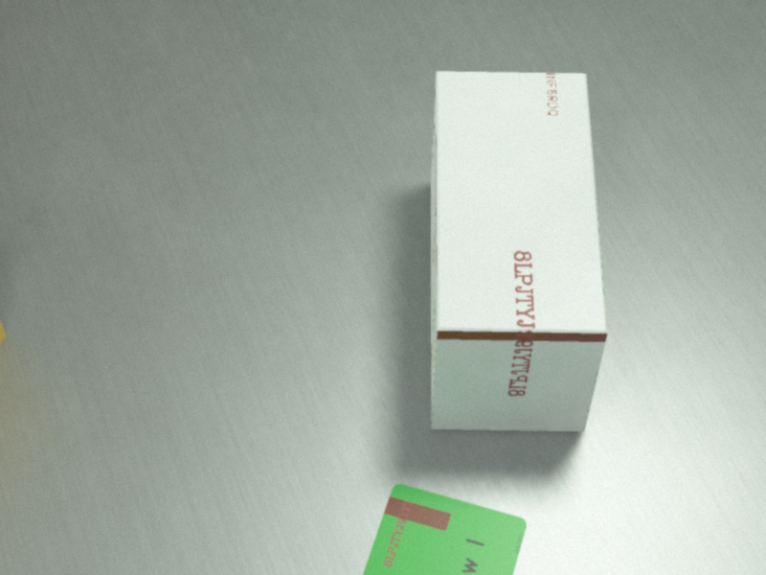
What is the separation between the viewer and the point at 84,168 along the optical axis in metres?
0.668

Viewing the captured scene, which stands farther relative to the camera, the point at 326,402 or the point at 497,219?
the point at 326,402

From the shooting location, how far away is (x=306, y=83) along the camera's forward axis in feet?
2.290

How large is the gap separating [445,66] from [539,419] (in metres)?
0.201

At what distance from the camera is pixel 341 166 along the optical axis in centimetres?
66.9

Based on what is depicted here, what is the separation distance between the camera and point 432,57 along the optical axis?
0.708 m

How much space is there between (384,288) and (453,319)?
0.101 metres

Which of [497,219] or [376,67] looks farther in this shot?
[376,67]

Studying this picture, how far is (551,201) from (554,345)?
0.196 ft

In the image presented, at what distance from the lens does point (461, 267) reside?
547 millimetres

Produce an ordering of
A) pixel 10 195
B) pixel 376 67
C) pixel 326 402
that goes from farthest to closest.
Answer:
pixel 376 67 → pixel 10 195 → pixel 326 402

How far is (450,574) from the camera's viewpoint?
0.556 meters

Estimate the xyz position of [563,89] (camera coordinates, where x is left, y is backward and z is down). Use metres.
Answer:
(-0.073, -0.597, -0.080)

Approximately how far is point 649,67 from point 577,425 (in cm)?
20.4

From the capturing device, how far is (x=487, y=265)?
0.547m

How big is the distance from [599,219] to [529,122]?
0.273 ft

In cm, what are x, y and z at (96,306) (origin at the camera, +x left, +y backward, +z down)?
(12.1, -62.5, 0.8)

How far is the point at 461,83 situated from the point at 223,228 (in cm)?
12.7

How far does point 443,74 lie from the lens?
0.602 m

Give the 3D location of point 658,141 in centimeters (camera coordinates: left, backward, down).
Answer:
(-12.6, -67.8, -6.7)

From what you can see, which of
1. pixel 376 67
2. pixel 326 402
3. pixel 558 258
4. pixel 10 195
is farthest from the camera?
pixel 376 67

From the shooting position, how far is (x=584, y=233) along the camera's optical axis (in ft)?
1.824
